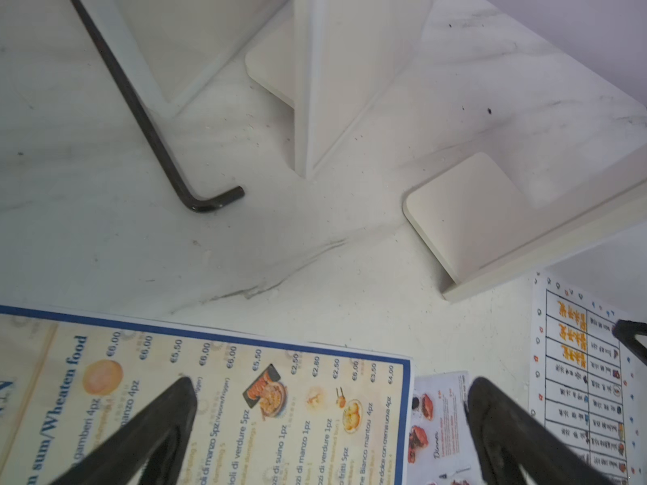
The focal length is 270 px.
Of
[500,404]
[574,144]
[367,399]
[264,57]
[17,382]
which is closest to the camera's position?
[500,404]

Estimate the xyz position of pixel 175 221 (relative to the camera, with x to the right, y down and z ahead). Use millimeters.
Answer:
(-107, -15, 203)

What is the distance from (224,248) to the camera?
0.691ft

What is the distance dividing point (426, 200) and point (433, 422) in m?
0.195

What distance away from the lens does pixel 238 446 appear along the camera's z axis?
190 millimetres

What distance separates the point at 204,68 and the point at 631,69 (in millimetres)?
738

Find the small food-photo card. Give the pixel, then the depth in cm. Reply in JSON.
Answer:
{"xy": [438, 419], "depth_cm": 24.3}

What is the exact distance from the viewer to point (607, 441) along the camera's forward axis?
12.28 inches

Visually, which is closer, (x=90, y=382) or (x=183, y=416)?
(x=183, y=416)

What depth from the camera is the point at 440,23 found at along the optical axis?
0.349 m

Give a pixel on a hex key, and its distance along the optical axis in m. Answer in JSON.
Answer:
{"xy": [151, 133], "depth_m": 0.204}

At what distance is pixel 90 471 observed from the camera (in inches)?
2.46

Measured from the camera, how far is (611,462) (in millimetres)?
307

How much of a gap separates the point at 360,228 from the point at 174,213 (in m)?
0.152

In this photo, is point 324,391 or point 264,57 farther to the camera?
point 264,57

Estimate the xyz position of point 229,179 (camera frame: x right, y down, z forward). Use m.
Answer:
(-0.074, -0.048, 0.221)

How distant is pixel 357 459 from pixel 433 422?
0.077 meters

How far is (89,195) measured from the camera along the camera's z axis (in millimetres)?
189

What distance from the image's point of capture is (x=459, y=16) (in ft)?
1.198
